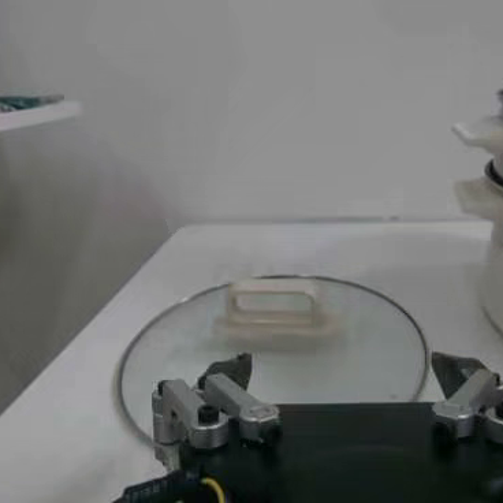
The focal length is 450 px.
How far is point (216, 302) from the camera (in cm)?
50.9
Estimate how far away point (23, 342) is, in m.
0.885
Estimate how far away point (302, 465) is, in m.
0.144
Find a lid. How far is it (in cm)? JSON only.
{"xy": [330, 335], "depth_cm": 44.5}
